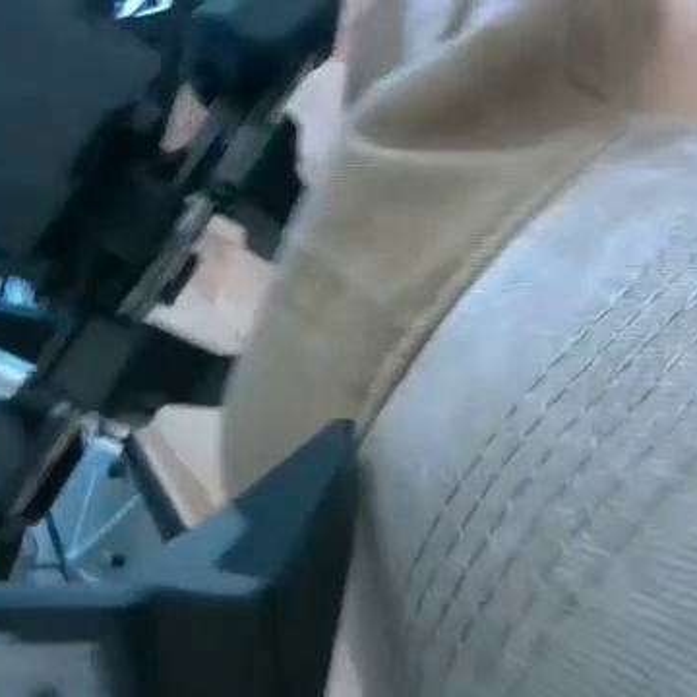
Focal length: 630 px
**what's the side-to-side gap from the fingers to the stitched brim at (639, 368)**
Right 2.4cm.

